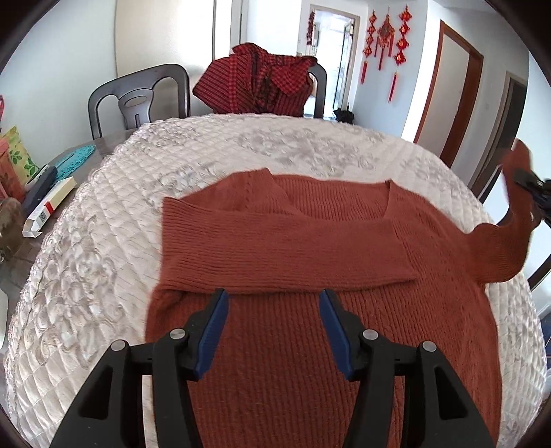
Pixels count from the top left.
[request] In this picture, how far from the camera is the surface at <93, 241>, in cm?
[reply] roughly 17cm
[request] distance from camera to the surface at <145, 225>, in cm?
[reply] roughly 19cm
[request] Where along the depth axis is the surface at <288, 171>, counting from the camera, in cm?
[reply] roughly 26cm
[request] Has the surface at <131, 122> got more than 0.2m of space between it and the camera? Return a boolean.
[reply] true
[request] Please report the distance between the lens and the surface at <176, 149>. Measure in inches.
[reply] roughly 12in
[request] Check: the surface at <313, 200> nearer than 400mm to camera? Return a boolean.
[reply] true
